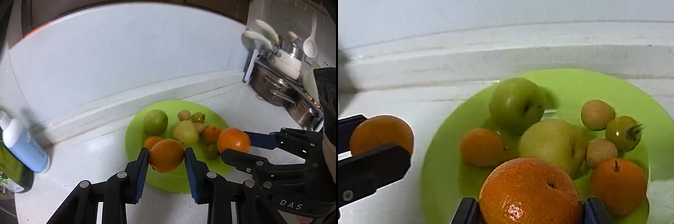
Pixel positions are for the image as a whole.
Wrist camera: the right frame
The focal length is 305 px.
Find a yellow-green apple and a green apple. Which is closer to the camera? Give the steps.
Yellow-green apple: at (551, 145), depth ~ 21.6 cm
Green apple: at (517, 100), depth ~ 25.6 cm
Compare the depths: 21.6 < 25.6
Closer to the camera: yellow-green apple
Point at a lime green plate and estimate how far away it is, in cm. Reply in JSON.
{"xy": [667, 129], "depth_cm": 24.4}
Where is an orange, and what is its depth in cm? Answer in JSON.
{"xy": [380, 133], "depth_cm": 14.2}
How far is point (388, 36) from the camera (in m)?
0.341
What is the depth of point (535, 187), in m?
0.110
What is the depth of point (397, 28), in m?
0.332
